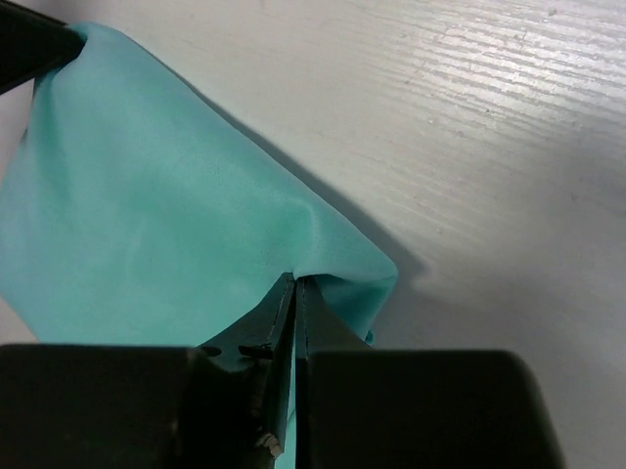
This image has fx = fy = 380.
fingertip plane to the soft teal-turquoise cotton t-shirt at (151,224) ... 5.8 centimeters.
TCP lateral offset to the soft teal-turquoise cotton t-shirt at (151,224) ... Left: 8.4 centimeters.
